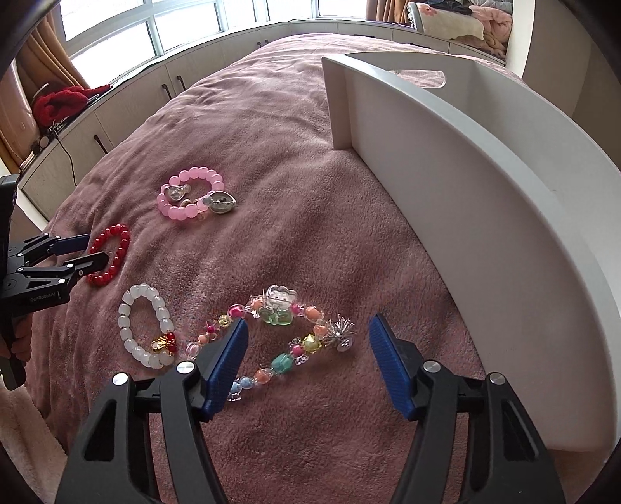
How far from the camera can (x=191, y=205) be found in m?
0.18

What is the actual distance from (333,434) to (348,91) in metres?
0.24

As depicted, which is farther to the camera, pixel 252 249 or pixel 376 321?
pixel 252 249

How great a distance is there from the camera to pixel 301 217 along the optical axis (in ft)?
0.55

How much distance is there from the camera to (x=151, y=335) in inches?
5.47

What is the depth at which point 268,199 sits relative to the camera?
0.18 metres

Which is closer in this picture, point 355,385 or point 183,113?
point 355,385

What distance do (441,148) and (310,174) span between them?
0.12 metres

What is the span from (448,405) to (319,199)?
15.3cm

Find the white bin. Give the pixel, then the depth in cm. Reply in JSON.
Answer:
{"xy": [484, 186], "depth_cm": 6.8}

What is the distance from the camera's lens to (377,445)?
9.4 centimetres

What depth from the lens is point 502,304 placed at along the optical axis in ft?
0.26

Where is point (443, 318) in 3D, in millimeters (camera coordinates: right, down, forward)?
(82, 37, 128)

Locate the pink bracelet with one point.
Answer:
[193,197]

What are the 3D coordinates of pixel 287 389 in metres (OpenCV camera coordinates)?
(-0.012, 0.072, 0.115)

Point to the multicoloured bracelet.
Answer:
(278,337)

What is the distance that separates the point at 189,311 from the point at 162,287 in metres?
0.04

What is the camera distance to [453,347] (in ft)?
0.38

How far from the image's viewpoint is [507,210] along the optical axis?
0.06 metres

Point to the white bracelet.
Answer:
[145,325]

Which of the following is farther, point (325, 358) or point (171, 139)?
point (171, 139)

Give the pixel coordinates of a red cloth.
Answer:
(62, 101)
